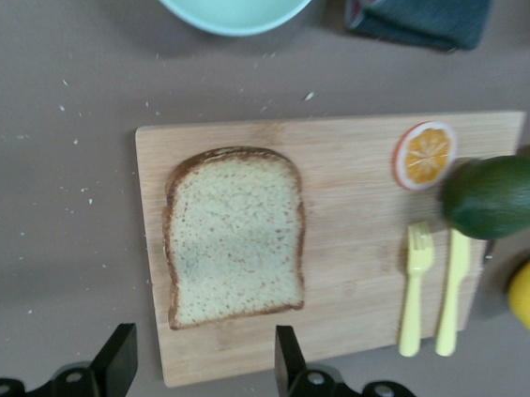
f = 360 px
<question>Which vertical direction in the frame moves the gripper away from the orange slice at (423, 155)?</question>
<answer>Down</answer>
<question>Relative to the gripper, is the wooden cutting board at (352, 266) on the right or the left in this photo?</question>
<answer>Right</answer>
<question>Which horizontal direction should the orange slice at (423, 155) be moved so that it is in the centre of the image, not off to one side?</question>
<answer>Left</answer>
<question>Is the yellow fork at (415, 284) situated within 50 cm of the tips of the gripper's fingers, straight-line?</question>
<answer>Yes</answer>
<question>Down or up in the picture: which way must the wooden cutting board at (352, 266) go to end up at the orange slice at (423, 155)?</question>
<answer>Up</answer>
